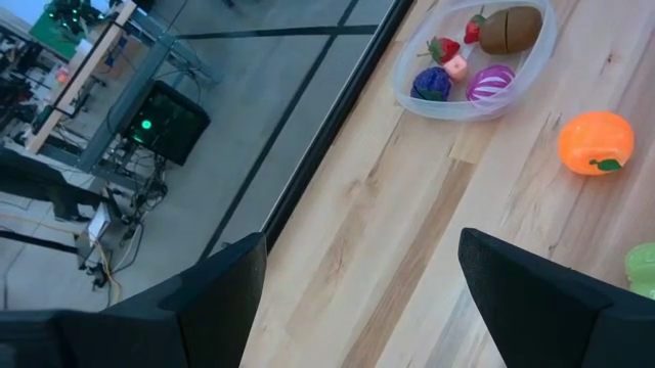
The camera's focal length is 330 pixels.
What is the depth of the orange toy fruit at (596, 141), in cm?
28.3
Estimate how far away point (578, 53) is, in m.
0.36
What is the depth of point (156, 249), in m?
2.42
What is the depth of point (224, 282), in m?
0.07
